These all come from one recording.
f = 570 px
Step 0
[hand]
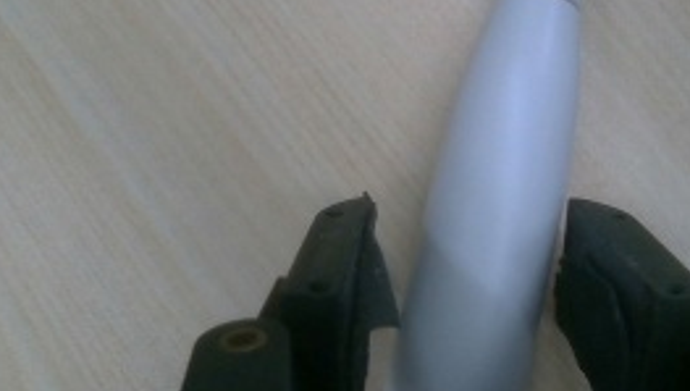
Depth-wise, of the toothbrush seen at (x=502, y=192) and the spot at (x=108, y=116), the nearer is the toothbrush seen at (x=502, y=192).
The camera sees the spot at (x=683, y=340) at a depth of 0.06 m.
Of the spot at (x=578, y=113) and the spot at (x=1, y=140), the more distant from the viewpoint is the spot at (x=1, y=140).
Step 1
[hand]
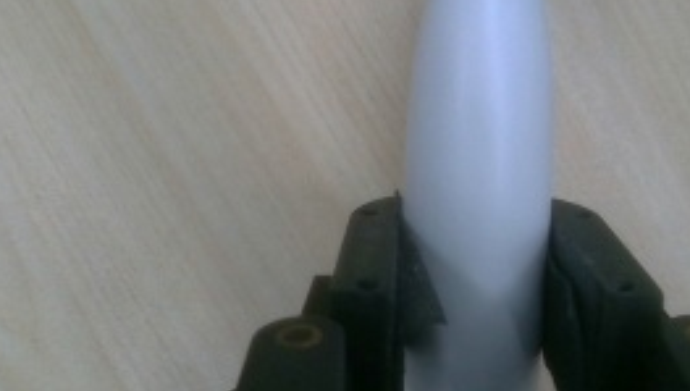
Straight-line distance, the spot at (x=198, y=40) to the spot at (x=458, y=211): 0.08 m.
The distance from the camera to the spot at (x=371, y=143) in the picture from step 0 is 0.12 m.
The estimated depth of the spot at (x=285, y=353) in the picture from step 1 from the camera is 0.07 m.
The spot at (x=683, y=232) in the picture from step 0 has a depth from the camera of 0.11 m.
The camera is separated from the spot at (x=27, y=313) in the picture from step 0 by 0.13 m.
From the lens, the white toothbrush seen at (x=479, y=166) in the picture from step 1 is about 0.08 m away.
